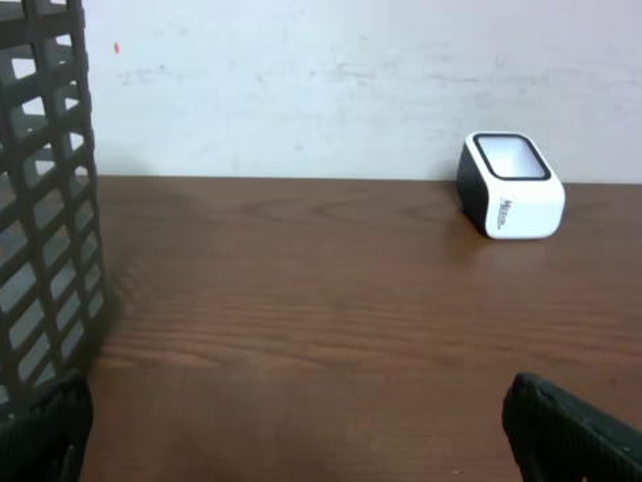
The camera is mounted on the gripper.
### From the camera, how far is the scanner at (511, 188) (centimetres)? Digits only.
46.6

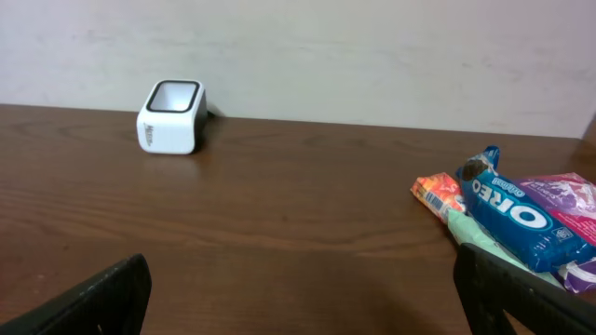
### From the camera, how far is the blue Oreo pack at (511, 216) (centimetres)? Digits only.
29.5

